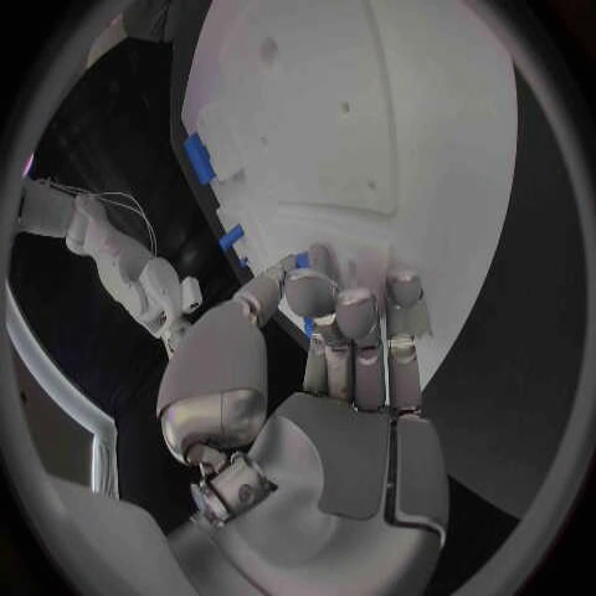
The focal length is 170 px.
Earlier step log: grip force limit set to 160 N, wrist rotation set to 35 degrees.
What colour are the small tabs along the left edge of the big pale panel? Blue
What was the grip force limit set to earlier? 160 N
Pixel column 159, row 327 is further than the spot at column 374, row 138 by how much? No need to be exact. Estimated 21 centimetres.
I want to know how far pixel column 273, row 185 is from pixel column 237, row 201. No need to be exact. Roughly 12 centimetres in a straight line.
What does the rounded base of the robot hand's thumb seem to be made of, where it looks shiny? Shiny metal
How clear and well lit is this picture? It is rather dim and a little soft, with dark, blurred edges around a round fisheye view.
